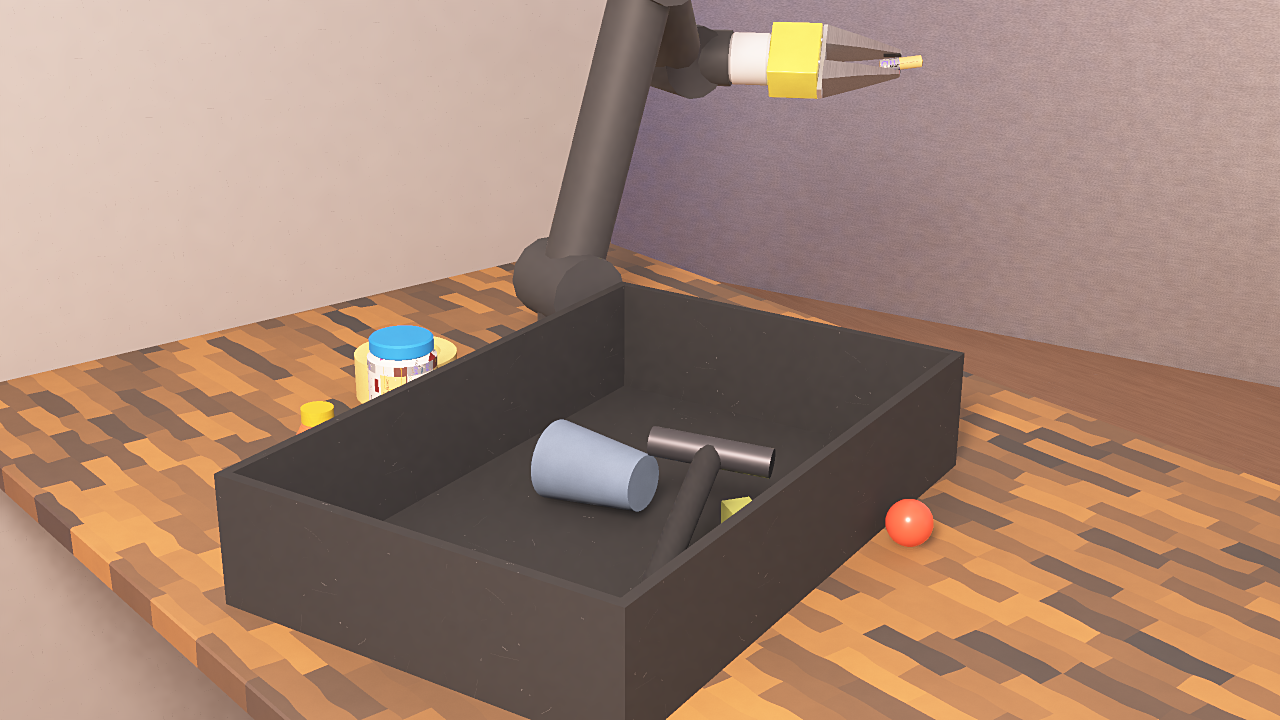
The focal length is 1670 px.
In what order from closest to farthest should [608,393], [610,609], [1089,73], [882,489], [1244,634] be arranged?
[610,609] → [1244,634] → [882,489] → [608,393] → [1089,73]

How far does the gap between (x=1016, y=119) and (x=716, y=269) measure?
893 millimetres

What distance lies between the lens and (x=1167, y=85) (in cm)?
354.6

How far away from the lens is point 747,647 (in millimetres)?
1340

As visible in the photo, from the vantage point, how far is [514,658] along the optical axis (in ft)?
4.043

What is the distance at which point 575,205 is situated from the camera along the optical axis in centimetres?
181.3

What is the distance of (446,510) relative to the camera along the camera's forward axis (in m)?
1.564

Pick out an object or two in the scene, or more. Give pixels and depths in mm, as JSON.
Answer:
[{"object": "cup", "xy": [592, 469], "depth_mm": 1525}]

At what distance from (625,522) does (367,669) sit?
32.1 cm

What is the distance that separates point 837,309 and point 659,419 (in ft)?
7.763

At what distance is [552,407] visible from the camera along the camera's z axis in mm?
1745

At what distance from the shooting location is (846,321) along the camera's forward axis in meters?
4.001

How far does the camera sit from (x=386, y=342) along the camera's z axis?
1.604 metres

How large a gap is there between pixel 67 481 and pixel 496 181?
79.3 cm

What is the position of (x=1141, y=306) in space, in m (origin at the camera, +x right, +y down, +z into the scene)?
(1.115, -0.119, 3.722)

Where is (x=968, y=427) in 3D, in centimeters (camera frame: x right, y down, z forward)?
(34.5, 7.1, 176.0)

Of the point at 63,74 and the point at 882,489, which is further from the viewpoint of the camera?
the point at 63,74

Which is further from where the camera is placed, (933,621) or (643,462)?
(643,462)
